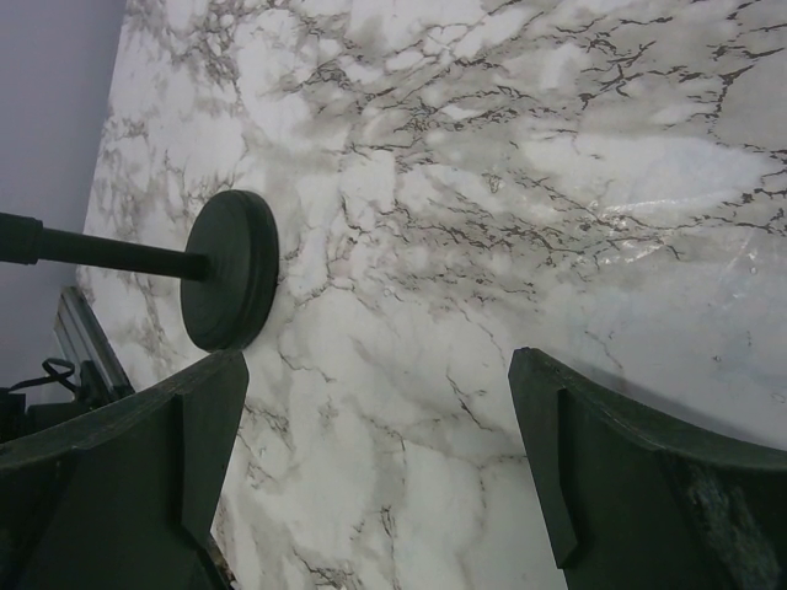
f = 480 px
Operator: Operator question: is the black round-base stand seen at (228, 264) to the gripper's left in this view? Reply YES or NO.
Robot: YES
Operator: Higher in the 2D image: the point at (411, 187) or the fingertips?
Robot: The point at (411, 187).
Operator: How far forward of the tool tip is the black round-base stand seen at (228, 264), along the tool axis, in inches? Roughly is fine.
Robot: About 5 inches.
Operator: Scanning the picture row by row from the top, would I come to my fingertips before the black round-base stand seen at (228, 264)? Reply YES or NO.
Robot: NO.
